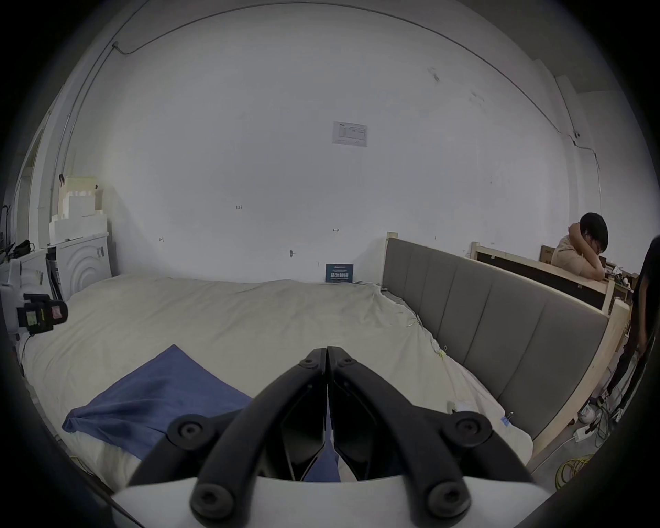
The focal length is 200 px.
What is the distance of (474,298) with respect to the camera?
44.1 centimetres

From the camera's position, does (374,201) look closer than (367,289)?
No

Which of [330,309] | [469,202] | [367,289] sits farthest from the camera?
[469,202]

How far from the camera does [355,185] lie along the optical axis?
1151 millimetres

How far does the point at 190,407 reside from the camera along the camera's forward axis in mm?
285

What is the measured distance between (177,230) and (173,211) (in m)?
0.137

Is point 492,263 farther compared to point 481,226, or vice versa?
point 481,226

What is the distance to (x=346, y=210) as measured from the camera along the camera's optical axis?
46.56 inches

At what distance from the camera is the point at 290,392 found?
0.208 ft

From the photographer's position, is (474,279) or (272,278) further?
(272,278)

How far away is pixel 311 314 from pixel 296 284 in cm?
37.8

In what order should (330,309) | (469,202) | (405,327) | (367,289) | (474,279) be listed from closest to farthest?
(474,279) < (405,327) < (330,309) < (367,289) < (469,202)

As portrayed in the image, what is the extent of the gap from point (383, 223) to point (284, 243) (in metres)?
0.646

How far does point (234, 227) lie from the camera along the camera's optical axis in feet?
3.669

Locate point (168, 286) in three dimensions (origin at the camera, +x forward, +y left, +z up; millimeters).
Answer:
(910, 974, -130)

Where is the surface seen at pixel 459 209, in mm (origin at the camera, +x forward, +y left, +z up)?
(1273, -1011, 430)

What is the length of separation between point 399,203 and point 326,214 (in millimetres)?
497

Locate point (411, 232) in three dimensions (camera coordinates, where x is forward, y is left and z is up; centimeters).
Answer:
(126.8, -56.5, 22.2)

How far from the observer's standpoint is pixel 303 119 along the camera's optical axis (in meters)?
1.009

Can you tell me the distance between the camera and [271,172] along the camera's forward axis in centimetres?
107.0

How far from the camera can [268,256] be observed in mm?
1187

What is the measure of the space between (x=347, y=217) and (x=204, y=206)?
93.5cm

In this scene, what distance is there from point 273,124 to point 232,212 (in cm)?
62.2
